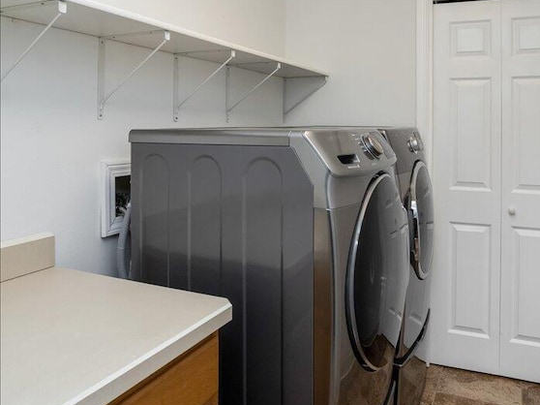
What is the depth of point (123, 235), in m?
1.741
